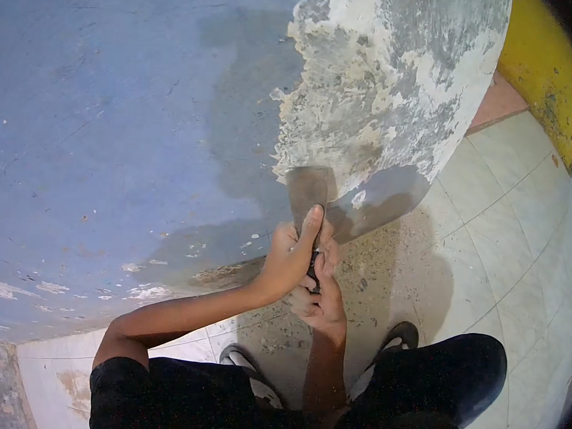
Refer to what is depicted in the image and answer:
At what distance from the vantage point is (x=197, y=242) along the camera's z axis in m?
0.348

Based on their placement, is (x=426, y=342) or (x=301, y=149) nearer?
(x=301, y=149)

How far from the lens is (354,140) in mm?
260

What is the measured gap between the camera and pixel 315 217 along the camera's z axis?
0.273 meters

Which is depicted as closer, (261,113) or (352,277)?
(261,113)

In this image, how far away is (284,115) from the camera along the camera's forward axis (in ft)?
0.633

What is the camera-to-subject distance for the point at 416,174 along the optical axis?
0.427 metres

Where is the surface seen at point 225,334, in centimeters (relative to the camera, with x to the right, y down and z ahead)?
(-17.8, 36.5, 62.7)

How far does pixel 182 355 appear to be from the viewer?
1.994 feet

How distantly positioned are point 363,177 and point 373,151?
6.3cm

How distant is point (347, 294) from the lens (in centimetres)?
62.4

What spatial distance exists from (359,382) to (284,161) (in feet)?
1.883

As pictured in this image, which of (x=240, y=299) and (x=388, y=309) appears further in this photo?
(x=388, y=309)

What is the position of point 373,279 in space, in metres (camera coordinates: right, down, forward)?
(0.259, 0.185, 0.632)

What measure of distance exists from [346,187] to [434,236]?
0.490 m

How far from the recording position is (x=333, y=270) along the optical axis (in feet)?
0.919

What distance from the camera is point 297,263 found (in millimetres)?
276

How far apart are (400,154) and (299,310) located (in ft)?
0.918

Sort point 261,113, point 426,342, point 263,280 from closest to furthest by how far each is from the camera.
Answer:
1. point 261,113
2. point 263,280
3. point 426,342

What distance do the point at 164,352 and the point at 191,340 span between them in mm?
127

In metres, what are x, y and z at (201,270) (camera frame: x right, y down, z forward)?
(-0.180, 0.121, 0.471)

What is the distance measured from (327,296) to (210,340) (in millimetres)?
514

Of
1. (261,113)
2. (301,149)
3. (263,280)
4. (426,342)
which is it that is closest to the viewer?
(261,113)
